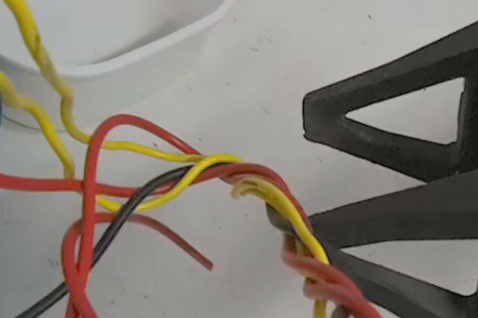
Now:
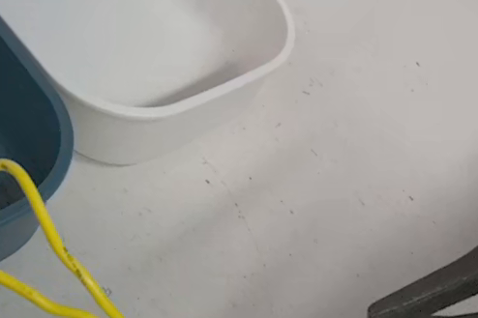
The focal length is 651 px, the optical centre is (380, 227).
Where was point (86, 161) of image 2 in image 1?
[19, 128]
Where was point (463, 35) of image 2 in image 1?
out of view
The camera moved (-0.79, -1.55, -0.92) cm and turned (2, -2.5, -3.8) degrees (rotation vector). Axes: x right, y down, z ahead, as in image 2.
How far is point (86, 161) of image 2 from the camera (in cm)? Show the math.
Same point in image 1: (19, 128)
Lens distortion: small, but non-square pixels can throw off triangulation
Depth ≈ 41.3 cm
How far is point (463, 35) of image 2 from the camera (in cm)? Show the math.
Same point in image 1: out of view, so can't triangulate
Depth ≈ 70.2 cm
